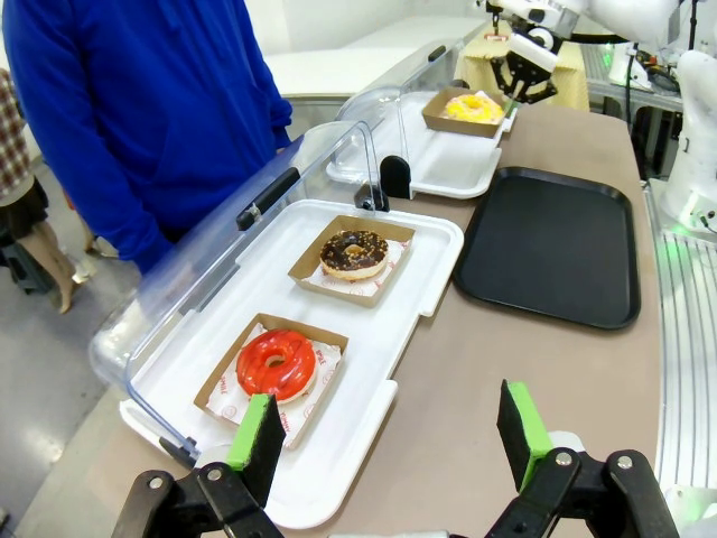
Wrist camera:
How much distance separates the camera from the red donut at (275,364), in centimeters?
43.9 cm.
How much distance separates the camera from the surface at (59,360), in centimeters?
183.1 cm.
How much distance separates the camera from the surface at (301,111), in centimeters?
131.7 cm.
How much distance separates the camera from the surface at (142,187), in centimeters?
60.4 cm.
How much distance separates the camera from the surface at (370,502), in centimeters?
34.7 cm.
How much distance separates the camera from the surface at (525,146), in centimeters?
78.1 cm.
